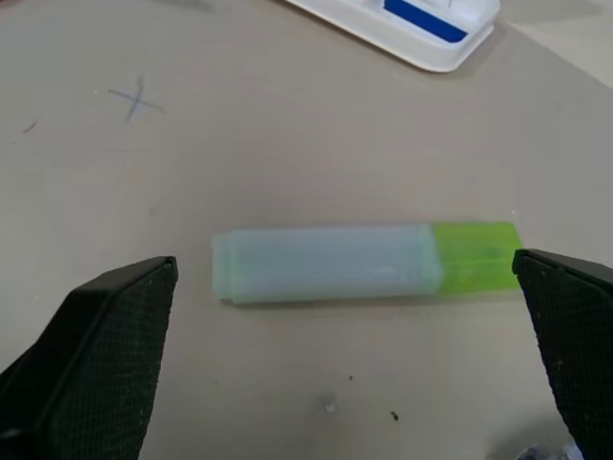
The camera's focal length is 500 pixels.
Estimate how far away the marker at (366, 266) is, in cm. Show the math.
Actual size ≈ 2.6 cm
Endpoints: (365, 226), (368, 298)
Size in the image = sqrt((368 - 365)^2 + (298 - 226)^2) = 72 px
Distance from the camera = focal length * actual size / size in the image = 500 * 2.6 / 72 = 18.1 cm
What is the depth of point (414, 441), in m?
0.14
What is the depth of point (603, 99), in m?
0.27
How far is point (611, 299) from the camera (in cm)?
7.2
